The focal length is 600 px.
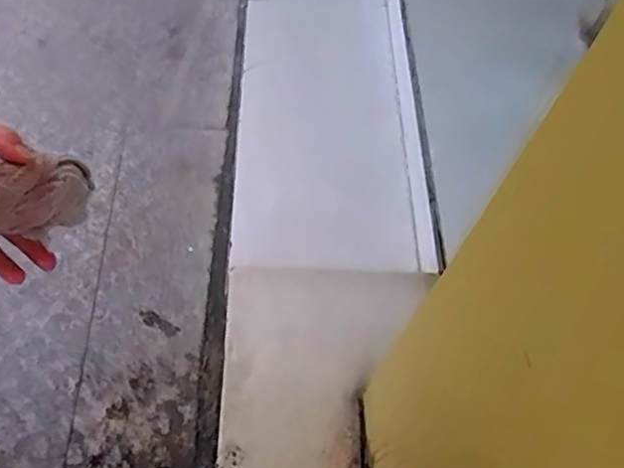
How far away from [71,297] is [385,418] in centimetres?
63.0

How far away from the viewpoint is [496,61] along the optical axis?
1.722 m

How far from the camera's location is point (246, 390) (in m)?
0.845

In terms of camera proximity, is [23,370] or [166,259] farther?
[166,259]

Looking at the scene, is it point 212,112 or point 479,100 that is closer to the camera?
point 212,112

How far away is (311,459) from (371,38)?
1024 mm

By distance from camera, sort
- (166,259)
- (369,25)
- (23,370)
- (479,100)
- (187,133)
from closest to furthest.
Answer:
(23,370), (166,259), (187,133), (369,25), (479,100)

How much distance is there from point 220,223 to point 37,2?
33.82 inches

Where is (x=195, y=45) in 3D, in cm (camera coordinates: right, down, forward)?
(-29.0, -46.8, 148.1)

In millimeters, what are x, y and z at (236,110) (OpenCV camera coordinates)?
(-172, -281, 1368)

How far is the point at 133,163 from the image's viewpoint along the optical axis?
1269 millimetres

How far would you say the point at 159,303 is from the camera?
1091 millimetres

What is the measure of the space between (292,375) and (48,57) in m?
1.035

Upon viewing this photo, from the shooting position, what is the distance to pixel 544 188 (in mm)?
563

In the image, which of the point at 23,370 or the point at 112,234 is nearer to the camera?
the point at 23,370

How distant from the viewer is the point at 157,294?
1097mm

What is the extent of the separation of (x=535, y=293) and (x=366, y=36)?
3.312 ft

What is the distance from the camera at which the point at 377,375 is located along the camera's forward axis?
798 mm

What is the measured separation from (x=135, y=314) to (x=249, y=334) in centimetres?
29.7

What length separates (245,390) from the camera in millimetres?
846

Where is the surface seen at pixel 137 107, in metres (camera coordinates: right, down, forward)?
(-0.403, -0.292, 1.369)

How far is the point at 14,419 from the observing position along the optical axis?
94.7 cm

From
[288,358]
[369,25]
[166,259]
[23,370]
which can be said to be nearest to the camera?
[288,358]
